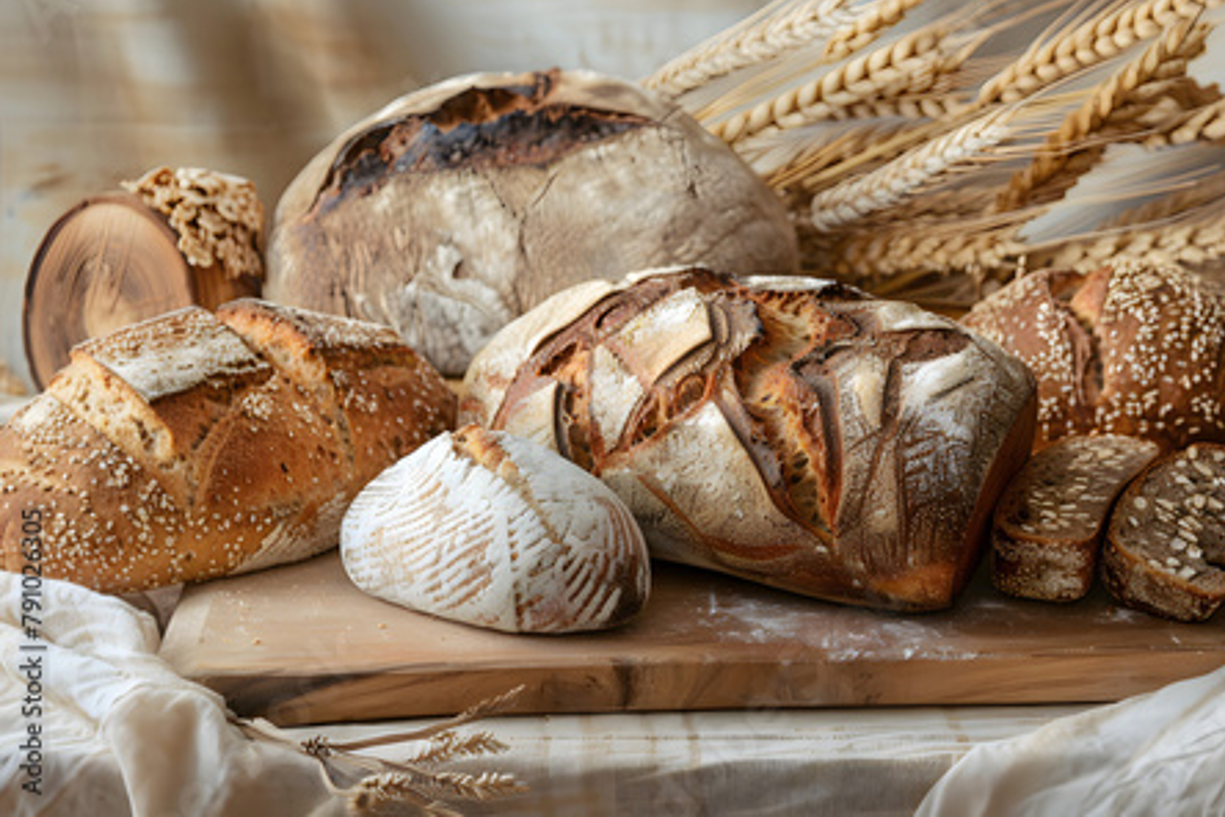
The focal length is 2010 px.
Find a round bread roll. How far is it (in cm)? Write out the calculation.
Location: (514, 205)
Edge pixels: (271, 238), (757, 178)
Span in the image = sqrt((757 - 271)^2 + (238 - 178)^2) = 490 px
Real span: about 24.6 cm
Distance from the camera = focal length * real span / span in the image = 2010 * 24.6 / 490 = 100.9 cm
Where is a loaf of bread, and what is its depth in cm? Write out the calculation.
Location: (776, 426)
Edge pixels: (484, 354), (1002, 487)
Span in the image = sqrt((1002 - 484)^2 + (487 - 354)^2) = 535 px
Real span: about 20.6 cm
Distance from the camera = focal length * real span / span in the image = 2010 * 20.6 / 535 = 77.4 cm
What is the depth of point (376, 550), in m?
0.755
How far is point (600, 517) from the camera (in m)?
0.736
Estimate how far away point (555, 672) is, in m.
0.714
